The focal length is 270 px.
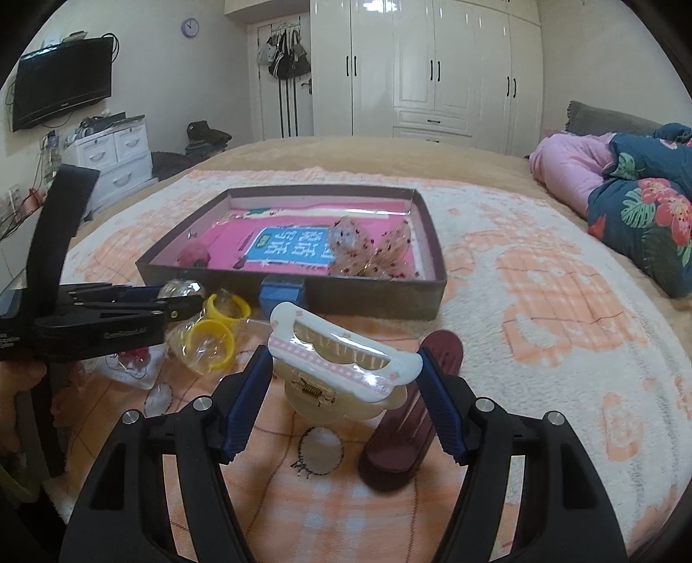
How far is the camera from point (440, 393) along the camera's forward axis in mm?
81

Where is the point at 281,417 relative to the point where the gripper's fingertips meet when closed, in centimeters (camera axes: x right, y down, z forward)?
(-3.8, 4.1, 1.1)

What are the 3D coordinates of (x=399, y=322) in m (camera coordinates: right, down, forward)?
(0.044, 0.030, 0.207)

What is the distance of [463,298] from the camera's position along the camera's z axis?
22.2cm

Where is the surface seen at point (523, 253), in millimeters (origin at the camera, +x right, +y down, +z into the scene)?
(234, -41, 287)

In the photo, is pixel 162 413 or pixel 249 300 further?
pixel 249 300

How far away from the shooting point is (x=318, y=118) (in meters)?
2.28

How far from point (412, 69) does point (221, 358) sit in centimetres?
276.4

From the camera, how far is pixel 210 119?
2.09 metres

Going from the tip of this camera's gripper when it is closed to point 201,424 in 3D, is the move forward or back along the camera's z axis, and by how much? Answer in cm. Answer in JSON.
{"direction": "back", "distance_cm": 7.0}

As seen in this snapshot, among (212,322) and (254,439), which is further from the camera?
(212,322)

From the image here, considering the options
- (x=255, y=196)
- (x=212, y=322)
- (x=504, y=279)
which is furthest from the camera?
(x=255, y=196)

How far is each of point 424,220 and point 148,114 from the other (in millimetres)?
2288

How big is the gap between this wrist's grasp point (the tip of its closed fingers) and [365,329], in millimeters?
76

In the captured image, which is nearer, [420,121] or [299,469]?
[299,469]

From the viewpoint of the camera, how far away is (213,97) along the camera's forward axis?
200.5cm

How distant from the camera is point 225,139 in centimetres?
197.0

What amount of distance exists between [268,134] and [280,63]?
3.248ft

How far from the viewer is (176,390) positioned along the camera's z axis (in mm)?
144

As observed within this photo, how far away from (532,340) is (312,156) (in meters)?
0.83

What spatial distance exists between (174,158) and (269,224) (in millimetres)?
1642

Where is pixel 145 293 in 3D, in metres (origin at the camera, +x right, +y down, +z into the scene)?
(-0.172, 0.007, 0.184)

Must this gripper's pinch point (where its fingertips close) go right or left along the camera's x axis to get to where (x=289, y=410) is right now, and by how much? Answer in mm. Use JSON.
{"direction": "left", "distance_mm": 34}

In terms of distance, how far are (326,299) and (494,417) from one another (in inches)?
6.22

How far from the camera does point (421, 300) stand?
0.20 meters

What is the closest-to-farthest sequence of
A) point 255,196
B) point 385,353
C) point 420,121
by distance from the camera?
point 385,353 < point 255,196 < point 420,121

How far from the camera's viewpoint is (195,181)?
614mm
